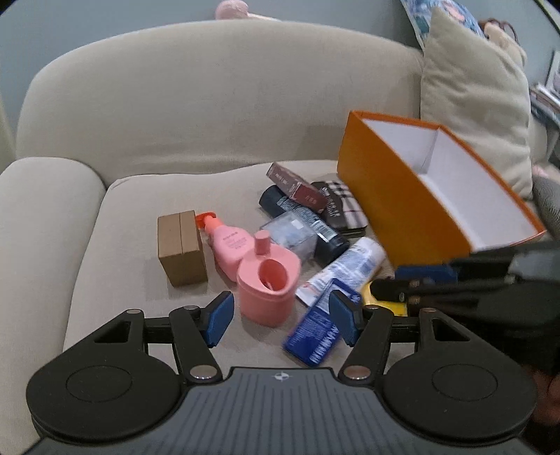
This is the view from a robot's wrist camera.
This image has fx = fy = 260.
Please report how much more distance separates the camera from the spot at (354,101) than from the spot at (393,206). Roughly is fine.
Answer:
The spot at (354,101) sits 0.14 meters further back.
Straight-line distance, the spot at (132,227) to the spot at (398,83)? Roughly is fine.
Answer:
I'd say 0.63 meters.
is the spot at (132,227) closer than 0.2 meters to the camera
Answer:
No.
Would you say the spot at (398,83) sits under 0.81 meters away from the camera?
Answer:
Yes.
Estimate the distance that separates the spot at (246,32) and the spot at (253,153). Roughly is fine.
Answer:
Estimated: 0.25 meters.
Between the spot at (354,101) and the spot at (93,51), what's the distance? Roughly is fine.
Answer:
Straight line: 0.58 meters.
